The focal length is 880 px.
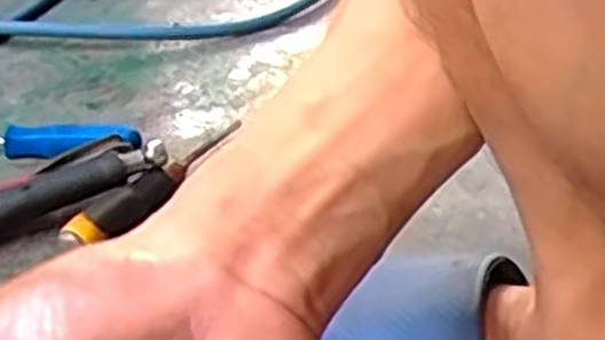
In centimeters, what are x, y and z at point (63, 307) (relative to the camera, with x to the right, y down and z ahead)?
(-6.0, 3.4, 22.1)

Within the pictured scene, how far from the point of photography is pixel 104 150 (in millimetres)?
614

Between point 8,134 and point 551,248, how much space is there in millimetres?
438

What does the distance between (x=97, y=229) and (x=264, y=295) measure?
32.8cm

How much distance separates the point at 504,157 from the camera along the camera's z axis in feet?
1.042

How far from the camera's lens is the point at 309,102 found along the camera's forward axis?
304mm

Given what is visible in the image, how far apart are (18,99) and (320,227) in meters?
0.525

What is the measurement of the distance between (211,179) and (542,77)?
0.104m

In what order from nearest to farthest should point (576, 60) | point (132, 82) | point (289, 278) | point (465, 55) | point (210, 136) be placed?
point (576, 60), point (289, 278), point (465, 55), point (210, 136), point (132, 82)

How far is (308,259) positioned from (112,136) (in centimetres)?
41.2

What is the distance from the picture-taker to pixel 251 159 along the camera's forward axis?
27.9 cm

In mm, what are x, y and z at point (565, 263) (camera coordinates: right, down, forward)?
(100, 36, 341)

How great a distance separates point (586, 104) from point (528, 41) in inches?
0.87

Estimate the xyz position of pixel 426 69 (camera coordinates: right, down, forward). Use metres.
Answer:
(0.045, -0.037, 0.317)

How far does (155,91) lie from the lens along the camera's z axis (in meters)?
0.757

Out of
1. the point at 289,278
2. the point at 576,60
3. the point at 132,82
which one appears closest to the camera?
the point at 576,60

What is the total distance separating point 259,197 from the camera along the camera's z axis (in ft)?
0.861

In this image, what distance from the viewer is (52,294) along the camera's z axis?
224 millimetres

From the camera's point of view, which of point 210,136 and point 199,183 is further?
point 210,136

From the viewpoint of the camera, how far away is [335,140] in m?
0.287

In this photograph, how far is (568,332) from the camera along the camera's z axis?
359 millimetres

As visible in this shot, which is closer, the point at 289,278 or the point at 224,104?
the point at 289,278

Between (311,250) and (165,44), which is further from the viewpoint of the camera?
(165,44)
